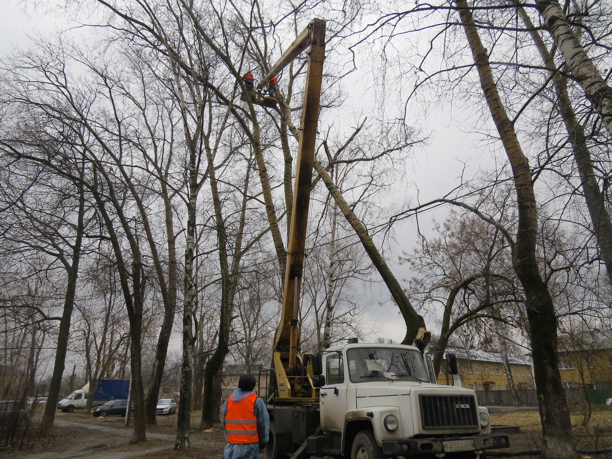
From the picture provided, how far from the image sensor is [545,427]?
22.8 feet

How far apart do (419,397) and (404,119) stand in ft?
13.2

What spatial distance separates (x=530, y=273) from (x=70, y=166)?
38.4ft

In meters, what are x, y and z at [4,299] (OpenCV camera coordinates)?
(-7.82, 1.82, 10.98)

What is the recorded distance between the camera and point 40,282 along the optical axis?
12227 mm

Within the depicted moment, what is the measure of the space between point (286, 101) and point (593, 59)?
13.9 metres

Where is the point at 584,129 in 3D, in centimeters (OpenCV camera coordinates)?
(306, -110, 465)

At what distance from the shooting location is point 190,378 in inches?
472

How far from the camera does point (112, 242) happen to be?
12797 mm

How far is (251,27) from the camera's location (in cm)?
934

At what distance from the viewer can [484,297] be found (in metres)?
11.6

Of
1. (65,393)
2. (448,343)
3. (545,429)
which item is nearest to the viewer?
(545,429)

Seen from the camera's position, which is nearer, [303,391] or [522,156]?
[522,156]

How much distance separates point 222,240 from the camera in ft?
50.1

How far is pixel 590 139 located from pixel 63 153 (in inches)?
468

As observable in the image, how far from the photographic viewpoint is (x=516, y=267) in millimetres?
7480

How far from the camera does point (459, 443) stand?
5.66 meters

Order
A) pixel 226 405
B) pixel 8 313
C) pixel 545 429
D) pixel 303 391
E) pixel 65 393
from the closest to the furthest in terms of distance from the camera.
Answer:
pixel 226 405, pixel 545 429, pixel 303 391, pixel 8 313, pixel 65 393

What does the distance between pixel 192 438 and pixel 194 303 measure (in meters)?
5.23

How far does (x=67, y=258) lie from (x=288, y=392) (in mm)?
8701

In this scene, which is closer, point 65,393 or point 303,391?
point 303,391

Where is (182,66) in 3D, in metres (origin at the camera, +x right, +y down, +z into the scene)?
(-3.67, -4.81, 12.51)

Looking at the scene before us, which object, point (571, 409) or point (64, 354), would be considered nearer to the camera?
point (571, 409)
